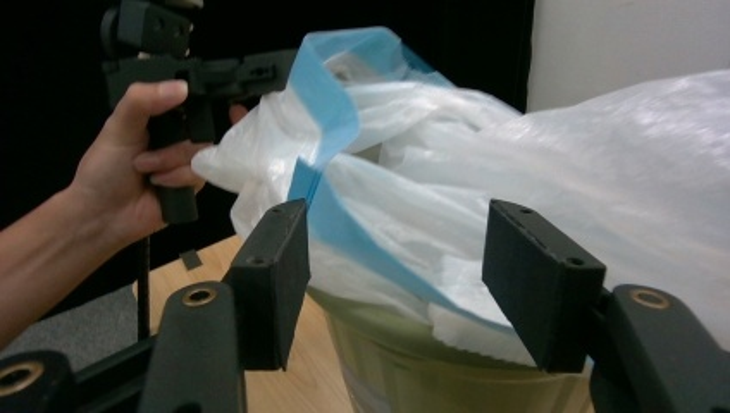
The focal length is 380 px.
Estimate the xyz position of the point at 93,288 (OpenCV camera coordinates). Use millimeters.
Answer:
(-846, 259, 1163)

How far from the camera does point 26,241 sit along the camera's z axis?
0.239m

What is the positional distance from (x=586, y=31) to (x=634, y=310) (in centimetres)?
193.0

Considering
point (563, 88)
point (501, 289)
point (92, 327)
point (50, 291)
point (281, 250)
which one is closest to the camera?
point (281, 250)

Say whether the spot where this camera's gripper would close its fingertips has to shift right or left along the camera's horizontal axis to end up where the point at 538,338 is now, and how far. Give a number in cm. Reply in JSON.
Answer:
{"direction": "right", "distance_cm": 3.1}

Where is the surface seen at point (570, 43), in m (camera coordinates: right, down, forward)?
(0.919, -0.721, 1.653)

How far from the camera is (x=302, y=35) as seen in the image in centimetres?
126.4

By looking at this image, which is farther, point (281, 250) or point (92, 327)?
point (92, 327)

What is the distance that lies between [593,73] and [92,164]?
6.236ft

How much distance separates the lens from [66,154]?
0.981 m

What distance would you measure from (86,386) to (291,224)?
0.048 m

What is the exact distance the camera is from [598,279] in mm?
78

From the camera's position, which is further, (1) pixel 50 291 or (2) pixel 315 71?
(1) pixel 50 291

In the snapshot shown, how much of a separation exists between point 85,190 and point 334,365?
24.9 centimetres

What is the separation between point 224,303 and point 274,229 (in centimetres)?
2.6

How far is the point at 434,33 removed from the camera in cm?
151.8

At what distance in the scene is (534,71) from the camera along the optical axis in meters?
1.811

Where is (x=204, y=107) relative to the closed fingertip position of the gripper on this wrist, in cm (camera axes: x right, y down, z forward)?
(-11.7, -7.3, 14.0)

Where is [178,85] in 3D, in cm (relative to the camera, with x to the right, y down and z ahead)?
(-11.3, -7.4, 22.7)

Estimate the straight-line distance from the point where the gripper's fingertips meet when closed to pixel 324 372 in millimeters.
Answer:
283

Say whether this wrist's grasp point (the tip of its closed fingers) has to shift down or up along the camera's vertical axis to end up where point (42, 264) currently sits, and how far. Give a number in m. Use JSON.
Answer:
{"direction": "down", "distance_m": 0.032}

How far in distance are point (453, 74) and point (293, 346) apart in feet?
4.866

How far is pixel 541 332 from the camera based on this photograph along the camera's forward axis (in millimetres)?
83

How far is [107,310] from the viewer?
4.361 ft

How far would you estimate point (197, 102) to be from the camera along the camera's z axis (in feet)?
0.811

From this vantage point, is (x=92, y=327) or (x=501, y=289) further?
(x=92, y=327)

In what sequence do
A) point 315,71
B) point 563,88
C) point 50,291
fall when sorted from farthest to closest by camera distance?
point 563,88 → point 50,291 → point 315,71
